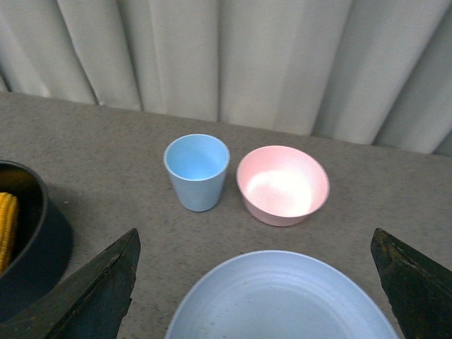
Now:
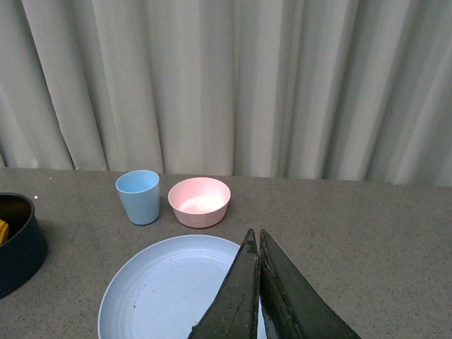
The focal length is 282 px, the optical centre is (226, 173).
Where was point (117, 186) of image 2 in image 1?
[167, 162]
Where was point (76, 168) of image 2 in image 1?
[100, 103]
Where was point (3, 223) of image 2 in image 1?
[9, 197]
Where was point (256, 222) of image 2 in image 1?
[356, 222]
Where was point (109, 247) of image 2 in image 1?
[155, 245]
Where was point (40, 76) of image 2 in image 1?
out of view
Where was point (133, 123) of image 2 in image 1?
[184, 51]
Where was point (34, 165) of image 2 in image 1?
[44, 93]
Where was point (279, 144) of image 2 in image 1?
[394, 101]
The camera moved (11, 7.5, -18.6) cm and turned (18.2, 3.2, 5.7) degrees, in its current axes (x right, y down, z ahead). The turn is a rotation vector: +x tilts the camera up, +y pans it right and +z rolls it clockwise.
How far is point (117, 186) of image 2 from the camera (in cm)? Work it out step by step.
Same point in image 1: (167, 162)
Lens distortion: small
Without the rotation = (167, 162) rotated by (-18.2, -3.2, -5.7) degrees = (151, 261)
Shift in y = 261 - 186 = 75 px
Pixels from centre = 261 - 173 = 88 px
Depth = (focal length × move down - pixels from centre × move ahead) / shift = (282 × 7.5 - 88 × (-18.6)) / 75 = (2115 - (-1636.8)) / 75 = 3751.8 / 75 = 50.0 cm
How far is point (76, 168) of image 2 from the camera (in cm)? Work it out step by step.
Same point in image 1: (100, 103)
Lens distortion: small
Without the rotation = (100, 103) rotated by (-18.2, -3.2, -5.7) degrees = (81, 207)
Shift in y = 207 - 168 = 39 px
Pixels from centre = 207 - 173 = 34 px
Depth = (focal length × move down - pixels from centre × move ahead) / shift = (282 × 7.5 - 34 × (-18.6)) / 39 = (2115 - (-632.4)) / 39 = 2747.4 / 39 = 70.4 cm
